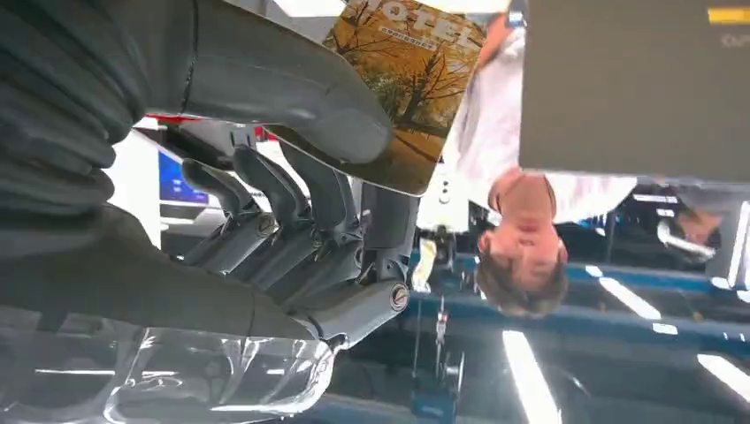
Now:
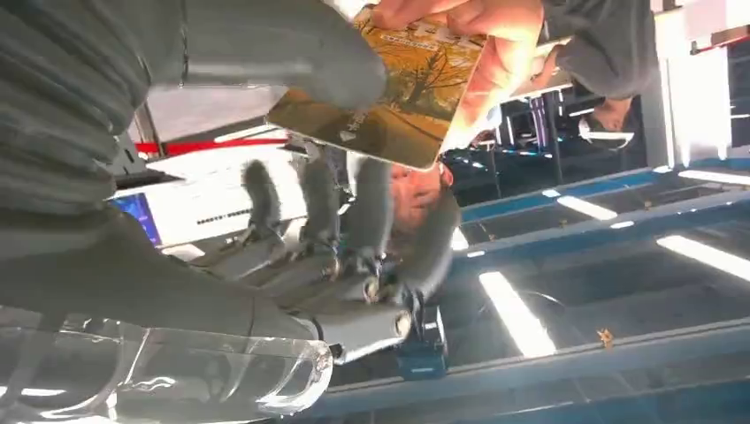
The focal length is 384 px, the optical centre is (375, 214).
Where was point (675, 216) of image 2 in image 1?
[722, 338]
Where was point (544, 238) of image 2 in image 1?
[577, 316]
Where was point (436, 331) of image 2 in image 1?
[456, 379]
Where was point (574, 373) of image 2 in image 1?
out of view
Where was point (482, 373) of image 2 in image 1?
out of view
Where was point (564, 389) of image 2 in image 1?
out of view
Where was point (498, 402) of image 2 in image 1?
out of view
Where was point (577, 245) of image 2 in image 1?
[610, 333]
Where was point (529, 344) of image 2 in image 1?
[540, 418]
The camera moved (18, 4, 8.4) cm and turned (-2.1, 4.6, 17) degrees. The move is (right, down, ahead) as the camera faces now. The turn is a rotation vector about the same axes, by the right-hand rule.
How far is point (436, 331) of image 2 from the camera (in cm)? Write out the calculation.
Match in image 1: (456, 379)
Lens distortion: small
With the camera's turn undone = (456, 379) rotated by (2.1, -4.6, -17) degrees = (465, 335)
Disparity in x = 465 - 436 = 29 px
Pixels from centre = 465 - 375 = 90 px
Depth = (focal length · move right - pixels from centre · move ahead) / disparity = (384 · 18 - 90 · 8.4) / 29 = (6912 - 756) / 29 = 6156 / 29 = 212.3 cm
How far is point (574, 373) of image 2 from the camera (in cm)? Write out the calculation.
Match in image 1: out of view, so can't triangulate
Depth ≈ 223.3 cm
